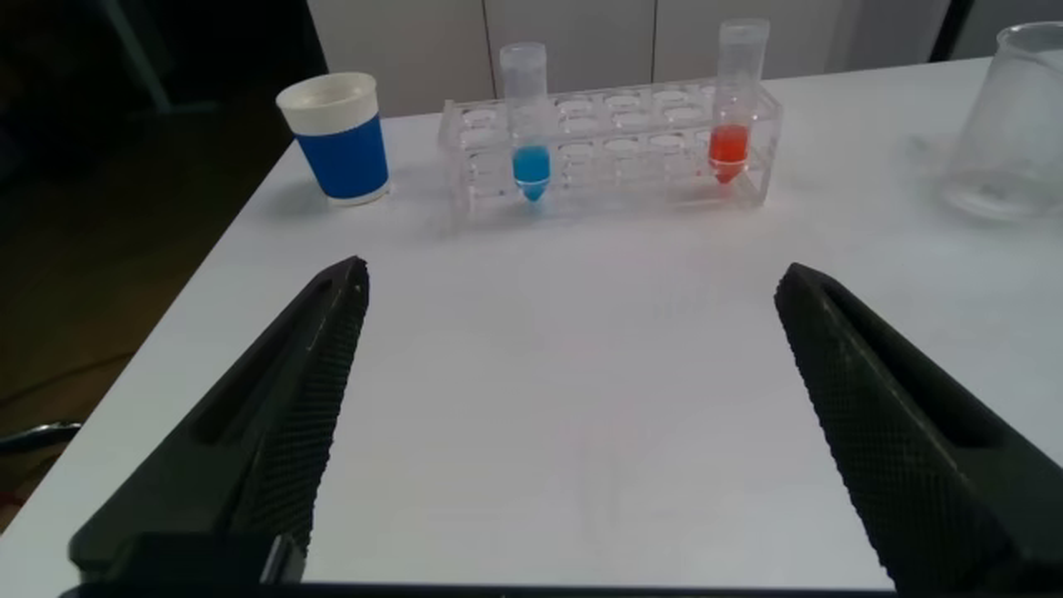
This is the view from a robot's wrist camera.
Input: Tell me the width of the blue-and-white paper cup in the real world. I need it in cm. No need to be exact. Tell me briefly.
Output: The true width of the blue-and-white paper cup is 6 centimetres.
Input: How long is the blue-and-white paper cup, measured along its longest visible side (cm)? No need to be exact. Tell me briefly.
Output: The longest visible dimension of the blue-and-white paper cup is 11 centimetres.
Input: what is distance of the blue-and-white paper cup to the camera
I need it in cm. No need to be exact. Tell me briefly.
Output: Measured from the camera, the blue-and-white paper cup is 43 centimetres away.
